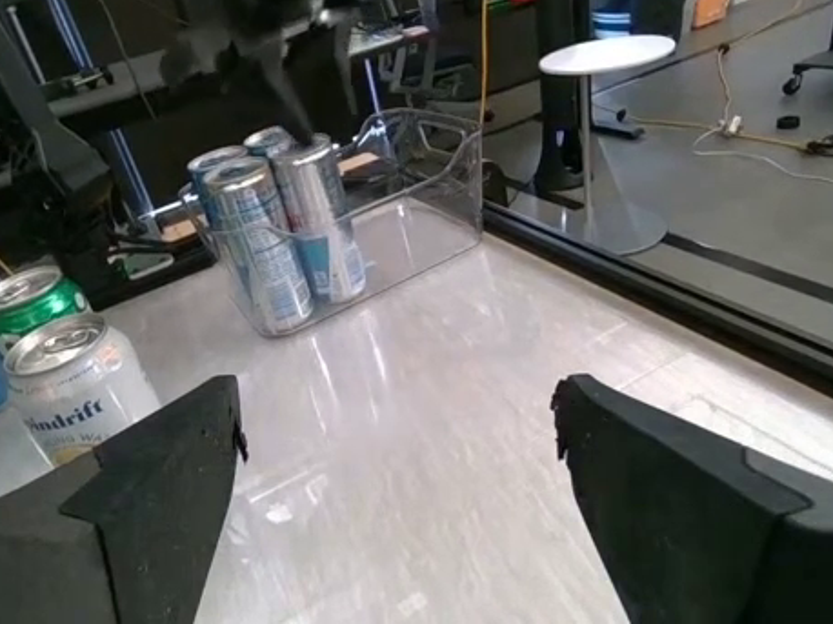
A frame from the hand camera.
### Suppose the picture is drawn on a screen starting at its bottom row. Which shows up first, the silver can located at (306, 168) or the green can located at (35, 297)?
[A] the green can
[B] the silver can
A

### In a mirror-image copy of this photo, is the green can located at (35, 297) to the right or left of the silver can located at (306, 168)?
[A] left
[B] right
B

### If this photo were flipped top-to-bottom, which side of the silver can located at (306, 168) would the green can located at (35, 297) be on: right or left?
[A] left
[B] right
A

